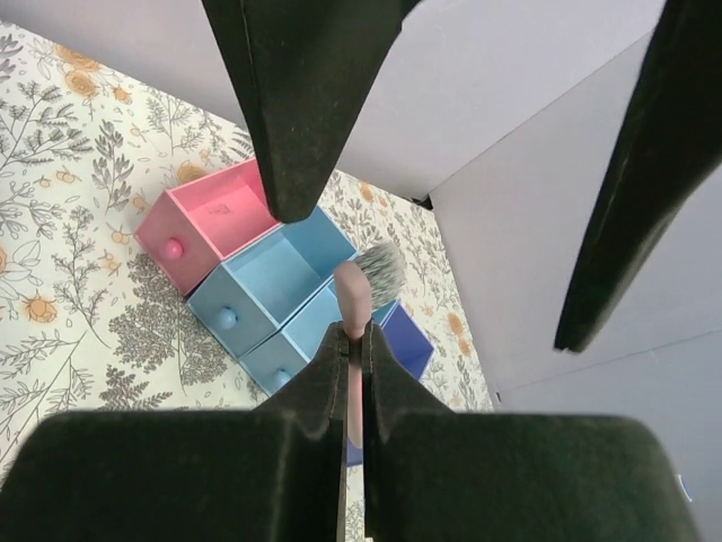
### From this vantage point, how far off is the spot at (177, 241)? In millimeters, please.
I'd estimate 384mm.

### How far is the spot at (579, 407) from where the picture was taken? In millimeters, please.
Looks like 629mm.

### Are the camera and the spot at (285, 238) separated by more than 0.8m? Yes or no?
No

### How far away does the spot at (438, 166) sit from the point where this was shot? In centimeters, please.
Approximately 81.9cm.

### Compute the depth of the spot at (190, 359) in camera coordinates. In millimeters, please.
About 393mm.

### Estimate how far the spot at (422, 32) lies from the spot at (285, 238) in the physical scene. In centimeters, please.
I get 30.8cm.

